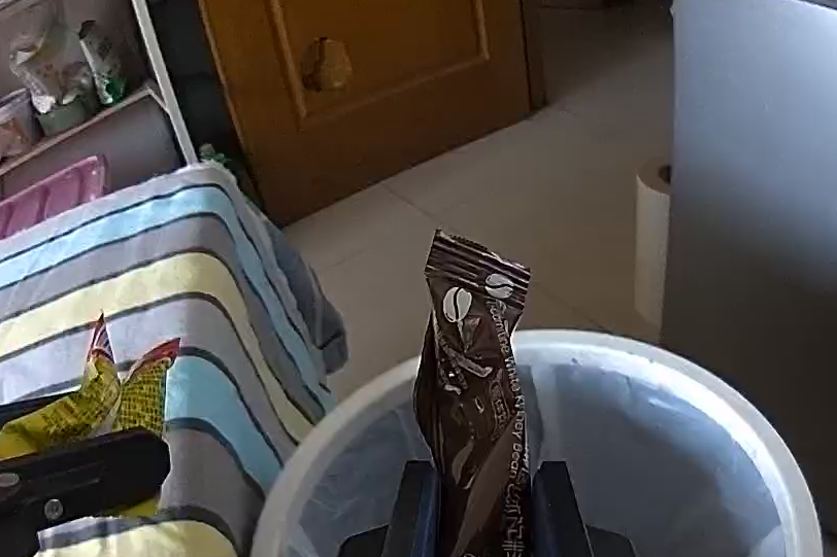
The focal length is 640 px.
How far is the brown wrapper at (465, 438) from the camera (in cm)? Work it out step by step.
True size ≈ 1.9 cm
Edge pixels: (426, 439), (524, 437)
Apparent size = √((524 - 426)² + (439 - 437)²) = 98 px
Distance from the camera = focal length · true size / apparent size = 640 · 1.9 / 98 = 12.4 cm
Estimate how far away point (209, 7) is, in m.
1.040
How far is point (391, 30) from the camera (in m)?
1.294
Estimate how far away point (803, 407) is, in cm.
60.7
